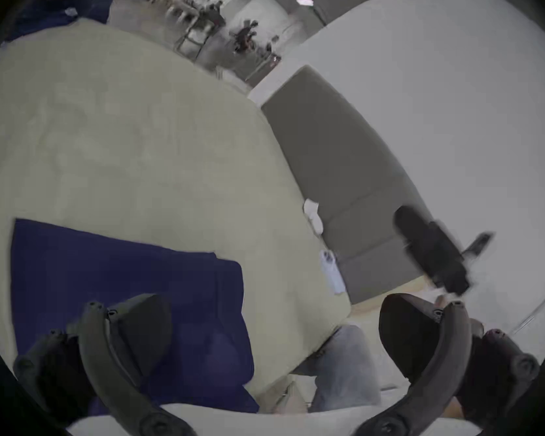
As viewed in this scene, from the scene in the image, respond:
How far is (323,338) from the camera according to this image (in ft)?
1.28

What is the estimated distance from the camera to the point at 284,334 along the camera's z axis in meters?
0.32

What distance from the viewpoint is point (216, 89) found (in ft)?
2.15

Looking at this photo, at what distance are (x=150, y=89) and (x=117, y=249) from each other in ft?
1.43

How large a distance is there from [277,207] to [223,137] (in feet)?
0.86

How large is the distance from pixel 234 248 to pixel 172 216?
0.13m

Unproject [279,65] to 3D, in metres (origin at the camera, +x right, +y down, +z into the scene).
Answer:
(0.050, -1.181, 1.123)

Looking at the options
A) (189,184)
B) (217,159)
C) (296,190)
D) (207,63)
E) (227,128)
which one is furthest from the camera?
(207,63)

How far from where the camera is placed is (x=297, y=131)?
0.79m

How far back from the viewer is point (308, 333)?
0.36 m

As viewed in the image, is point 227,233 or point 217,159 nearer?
point 227,233

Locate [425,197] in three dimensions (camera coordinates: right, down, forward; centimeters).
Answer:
(50.1, -6.0, 47.2)

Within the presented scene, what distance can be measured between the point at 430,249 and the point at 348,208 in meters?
0.47

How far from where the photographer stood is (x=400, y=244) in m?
0.51

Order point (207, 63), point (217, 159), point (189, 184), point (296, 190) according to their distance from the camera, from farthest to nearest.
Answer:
1. point (207, 63)
2. point (296, 190)
3. point (217, 159)
4. point (189, 184)

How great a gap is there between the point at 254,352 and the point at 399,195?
598 mm

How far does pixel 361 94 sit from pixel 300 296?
869mm

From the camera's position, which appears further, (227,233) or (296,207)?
(296,207)

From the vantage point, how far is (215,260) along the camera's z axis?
285 millimetres

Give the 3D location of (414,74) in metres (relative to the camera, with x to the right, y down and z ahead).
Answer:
(0.633, -0.632, 0.490)

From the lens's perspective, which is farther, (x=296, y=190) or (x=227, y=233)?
(x=296, y=190)

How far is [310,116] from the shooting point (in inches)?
29.50

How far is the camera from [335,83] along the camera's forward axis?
77.7 cm
